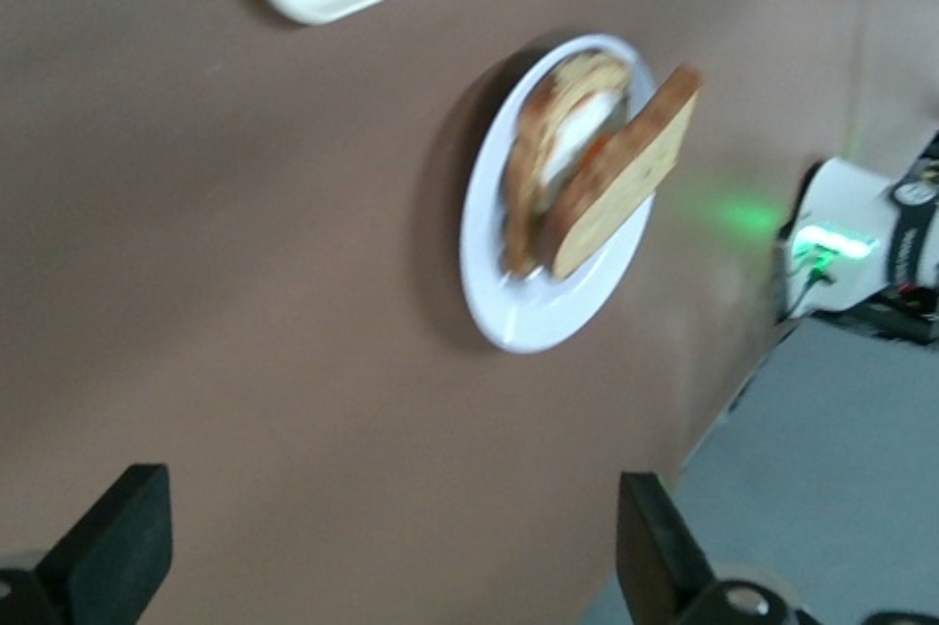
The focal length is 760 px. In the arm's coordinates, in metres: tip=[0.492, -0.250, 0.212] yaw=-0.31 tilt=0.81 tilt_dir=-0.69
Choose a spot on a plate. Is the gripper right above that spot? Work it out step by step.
Plate: at (531, 313)
Going straight down, the gripper lands at: (43, 249)
Offset right in the picture ≈ 0.301 m
Offset up in the picture ≈ -0.139 m
Picture right, in the arm's axes = (cos(yaw), sin(yaw)) = (cos(-0.31), sin(-0.31)) = (0.952, -0.305)
Picture up, in the arm's axes = (-sin(yaw), cos(yaw)) = (0.305, 0.952)
Move = offset right · picture right + offset up · picture up = 0.301 · (0.952, -0.305) + (-0.139) · (0.305, 0.952) = (0.244, -0.224) m
Goal = tip + move = (0.492, -0.250) + (0.244, -0.224) = (0.736, -0.474) m
Length of the move = √(0.244² + (-0.224)²) = 0.331 m
Lined up (within 0.02 m)? 0.331 ≥ 0.02, so no
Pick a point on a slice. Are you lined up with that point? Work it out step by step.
Slice: at (627, 168)
Going straight down, the gripper lands at: (43, 249)
Offset right in the picture ≈ 0.305 m
Offset up in the picture ≈ -0.018 m (as if seen from straight overhead; perspective puts the point's pixel above the landing spot)
Picture right, in the arm's axes = (cos(yaw), sin(yaw)) = (cos(-0.31), sin(-0.31)) = (0.952, -0.305)
Picture up, in the arm's axes = (-sin(yaw), cos(yaw)) = (0.305, 0.952)
Move = offset right · picture right + offset up · picture up = 0.305 · (0.952, -0.305) + (-0.018) · (0.305, 0.952) = (0.285, -0.110) m
Goal = tip + move = (0.492, -0.250) + (0.285, -0.110) = (0.777, -0.360) m
Length of the move = √(0.285² + (-0.110)²) = 0.305 m
Lined up (within 0.02 m)? 0.305 ≥ 0.02, so no
